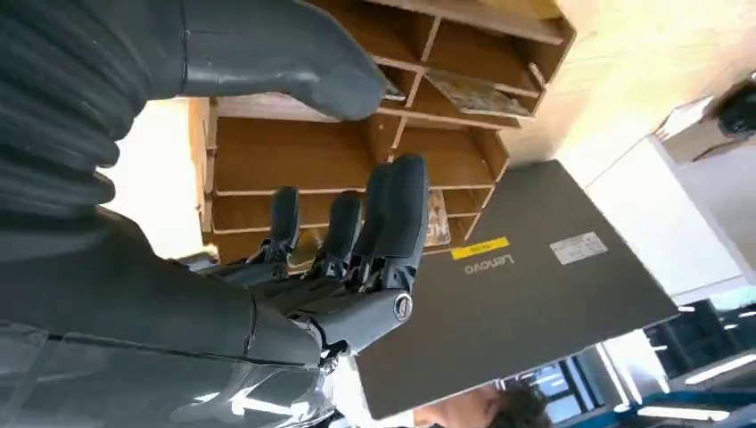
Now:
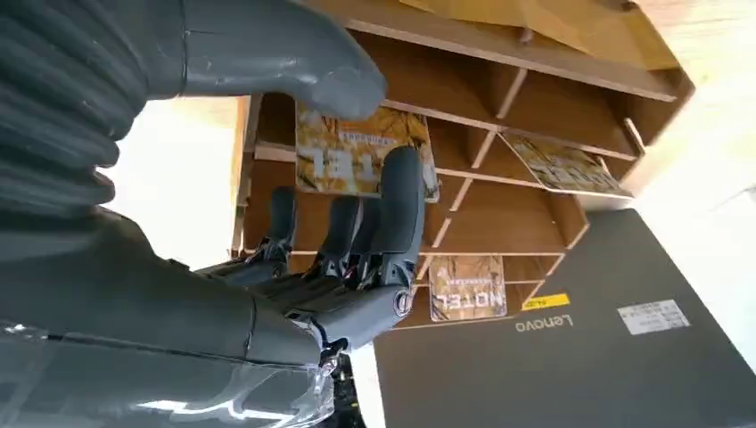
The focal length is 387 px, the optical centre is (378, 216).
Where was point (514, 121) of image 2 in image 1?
[436, 63]
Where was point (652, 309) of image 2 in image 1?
[577, 242]
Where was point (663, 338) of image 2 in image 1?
[588, 265]
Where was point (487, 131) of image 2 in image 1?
[415, 73]
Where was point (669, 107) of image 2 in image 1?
[560, 50]
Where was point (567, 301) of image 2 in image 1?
[507, 243]
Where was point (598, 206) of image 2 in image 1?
[530, 160]
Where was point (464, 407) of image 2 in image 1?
[425, 343]
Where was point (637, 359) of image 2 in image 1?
[568, 284]
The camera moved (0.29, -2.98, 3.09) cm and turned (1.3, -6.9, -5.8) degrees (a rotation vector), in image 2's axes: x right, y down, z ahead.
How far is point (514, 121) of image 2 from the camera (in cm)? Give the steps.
Match in image 1: (436, 63)
Lens distortion: small
Corrected for the turn = (436, 63) rotated by (-1.3, 6.9, 5.8) degrees = (499, 78)
Disparity in y = 78 - 121 = -43 px
Pixels from centre = 78 - 216 = -138 px
Depth = (focal length * move down - pixels from centre * move ahead) / disparity = (387 * (-2.98) - (-138) * 3.09) / (-43) = (-1153.26 - (-426.42)) / (-43) = -726.84 / (-43) = 16.9 cm
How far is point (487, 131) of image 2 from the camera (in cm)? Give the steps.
Match in image 1: (415, 73)
Lens distortion: small
Corrected for the turn = (415, 73) rotated by (-1.3, 6.9, 5.8) degrees = (476, 87)
Disparity in y = 87 - 131 = -44 px
Pixels from centre = 87 - 216 = -129 px
Depth = (focal length * move down - pixels from centre * move ahead) / disparity = (387 * (-2.98) - (-129) * 3.09) / (-44) = (-1153.26 - (-398.61)) / (-44) = -754.65 / (-44) = 17.2 cm
